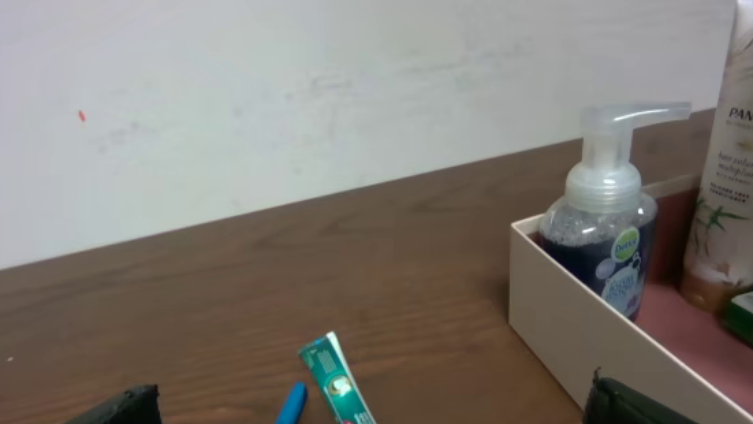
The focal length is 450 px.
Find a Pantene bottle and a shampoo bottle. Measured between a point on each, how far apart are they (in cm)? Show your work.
Pantene bottle: at (748, 199), depth ≈ 27.8 cm
Shampoo bottle: at (599, 220), depth ≈ 26.5 cm
Gap across the image ≈ 10.3 cm
Depth gap = 27.8 − 26.5 = 1.3 cm
Total distance = √(gap across the image² + depth gap²) = √(10.3² + 1.3²) = 10.4 cm
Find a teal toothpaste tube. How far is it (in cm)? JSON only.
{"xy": [323, 356], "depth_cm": 33.8}
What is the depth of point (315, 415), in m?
0.307
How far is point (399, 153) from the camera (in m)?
0.619
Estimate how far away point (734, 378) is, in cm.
27.8
